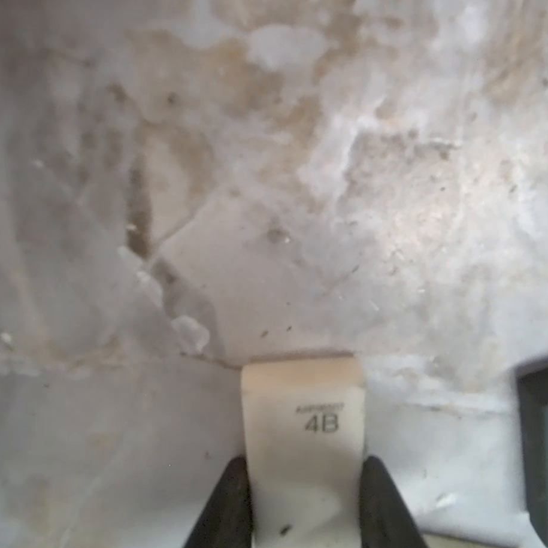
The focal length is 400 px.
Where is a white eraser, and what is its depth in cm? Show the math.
Location: (300, 395)
Endpoints: (247, 462), (363, 452)
Size in the image = sqrt((363 - 247)**2 + (462 - 452)**2) = 116 px
Physical size ~ 2.3 cm
Distance = focal length * physical size / size in the image = 400 * 2.3 / 116 = 7.9 cm
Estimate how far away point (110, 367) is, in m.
0.080
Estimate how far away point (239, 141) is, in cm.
6.9
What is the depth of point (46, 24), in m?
0.061
